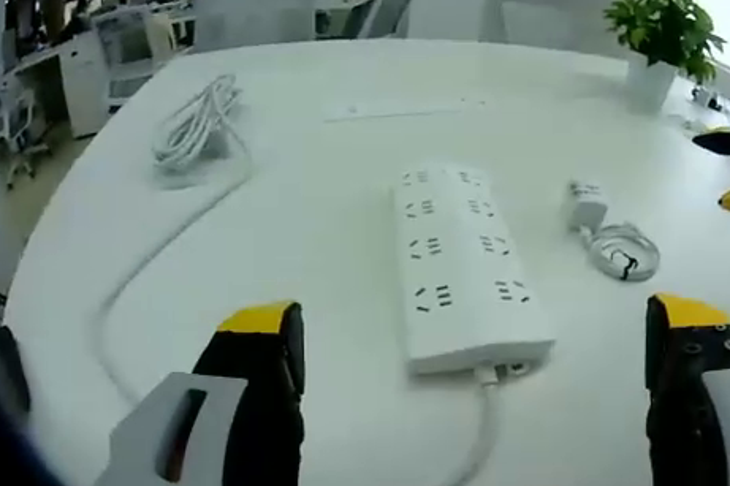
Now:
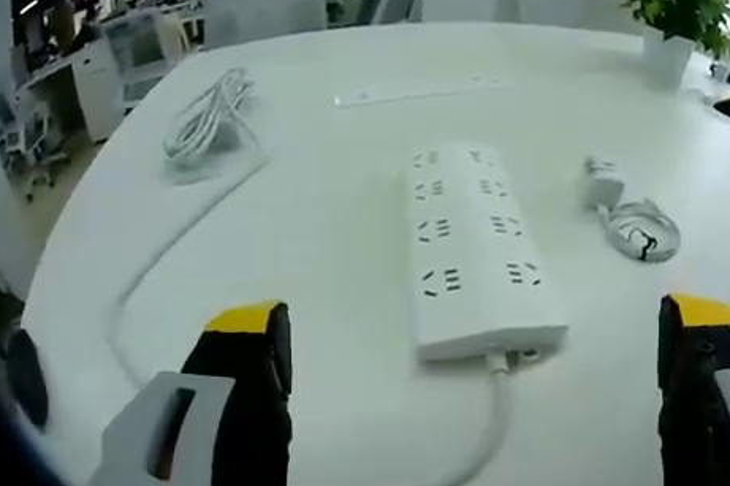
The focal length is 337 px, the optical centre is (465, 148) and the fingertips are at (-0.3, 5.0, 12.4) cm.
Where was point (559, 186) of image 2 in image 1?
[545, 207]
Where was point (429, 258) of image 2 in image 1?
[421, 275]
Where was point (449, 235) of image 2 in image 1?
[440, 253]
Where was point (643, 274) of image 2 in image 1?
[625, 293]
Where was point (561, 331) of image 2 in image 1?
[547, 346]
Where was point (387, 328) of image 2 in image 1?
[378, 341]
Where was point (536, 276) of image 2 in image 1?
[524, 293]
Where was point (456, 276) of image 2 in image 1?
[447, 292]
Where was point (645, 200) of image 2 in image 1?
[625, 222]
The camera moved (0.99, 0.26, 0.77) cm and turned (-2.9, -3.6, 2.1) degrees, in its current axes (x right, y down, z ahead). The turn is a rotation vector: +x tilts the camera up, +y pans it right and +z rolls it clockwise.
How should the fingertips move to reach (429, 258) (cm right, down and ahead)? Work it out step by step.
Match in image 1: (421, 275)
Lens distortion: too large to triangulate
Depth ≈ 21.1 cm
Right of the camera ≈ -2.4 cm
Down from the camera ≈ 7.2 cm
Offset = (right, down, depth) - fingertips = (-2.4, 7.2, 21.1) - (-0.3, 5.0, 12.4) = (-2.1, 2.2, 8.7) cm
Between the fingers? no
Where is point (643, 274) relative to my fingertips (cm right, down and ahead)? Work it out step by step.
Match in image 1: (625, 293)
Lens distortion: too large to triangulate
Depth ≈ 23.4 cm
Right of the camera ≈ 14.6 cm
Down from the camera ≈ 10.3 cm
Offset = (right, down, depth) - fingertips = (14.6, 10.3, 23.4) - (-0.3, 5.0, 12.4) = (14.9, 5.3, 11.0) cm
Between the fingers? no
